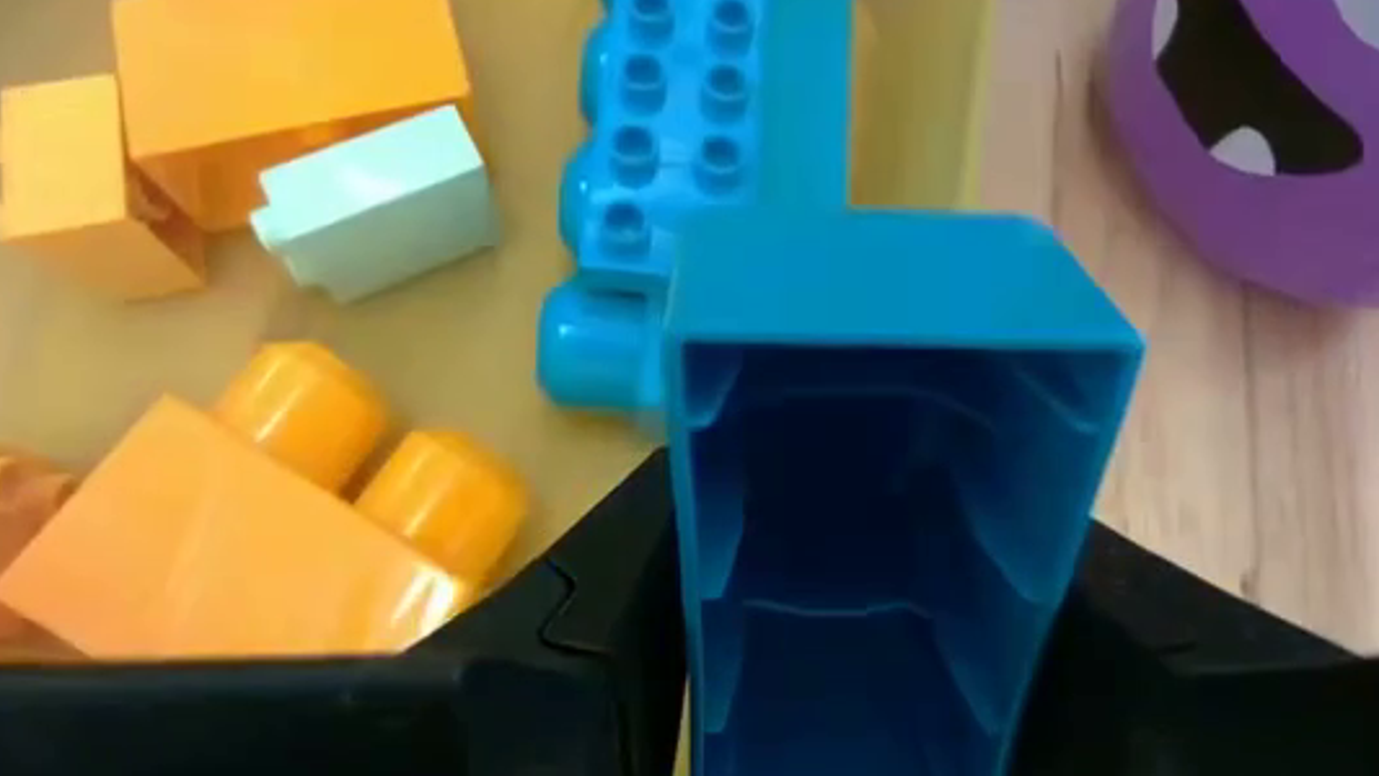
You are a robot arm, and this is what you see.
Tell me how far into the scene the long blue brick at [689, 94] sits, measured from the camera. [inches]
6.3 inches.
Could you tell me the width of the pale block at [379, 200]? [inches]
1.6 inches.
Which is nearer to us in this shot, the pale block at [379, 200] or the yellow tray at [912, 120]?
The pale block.
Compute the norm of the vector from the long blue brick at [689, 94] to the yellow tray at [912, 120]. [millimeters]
77 millimeters.
